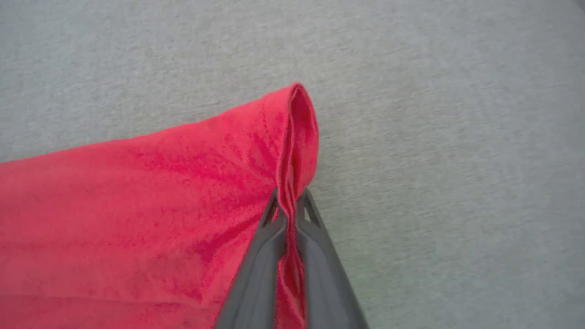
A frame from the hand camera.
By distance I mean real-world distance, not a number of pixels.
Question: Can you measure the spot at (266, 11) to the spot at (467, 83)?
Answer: Roughly 15.1 cm.

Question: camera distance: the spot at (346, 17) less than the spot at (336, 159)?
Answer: Nope.

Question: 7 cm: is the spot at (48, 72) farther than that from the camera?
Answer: Yep.

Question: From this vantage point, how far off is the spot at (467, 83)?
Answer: Roughly 14.8 cm.

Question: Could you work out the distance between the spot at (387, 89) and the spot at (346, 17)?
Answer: Roughly 6.5 cm.

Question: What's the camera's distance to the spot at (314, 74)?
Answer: Roughly 15.0 cm.

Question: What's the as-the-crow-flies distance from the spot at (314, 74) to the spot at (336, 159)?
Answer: Roughly 6.0 cm.

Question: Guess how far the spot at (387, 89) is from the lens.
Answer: Roughly 14.7 cm.

